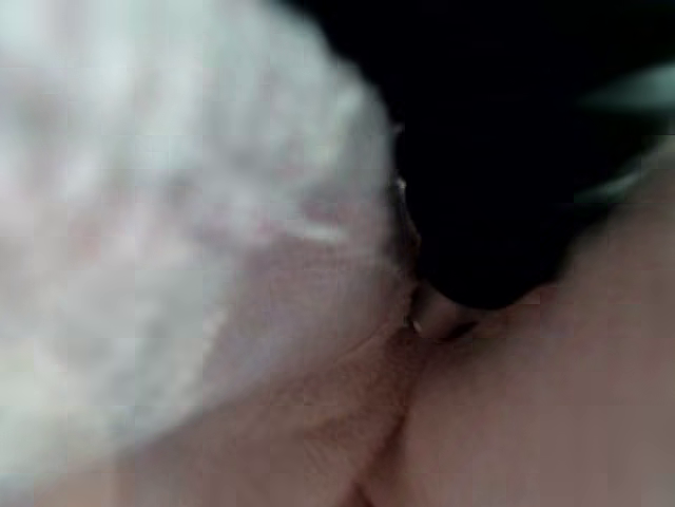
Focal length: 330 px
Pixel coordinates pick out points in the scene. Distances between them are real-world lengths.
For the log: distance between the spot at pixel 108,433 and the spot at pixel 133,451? ~10 millimetres.
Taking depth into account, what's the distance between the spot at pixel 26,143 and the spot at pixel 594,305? ~136 millimetres.
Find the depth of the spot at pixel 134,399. ~106 millimetres.
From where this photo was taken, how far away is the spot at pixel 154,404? ~108 millimetres.
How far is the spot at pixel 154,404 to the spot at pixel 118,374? ~15 millimetres.
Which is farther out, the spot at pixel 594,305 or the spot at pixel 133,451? The spot at pixel 133,451.
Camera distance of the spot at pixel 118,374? ~104 millimetres.
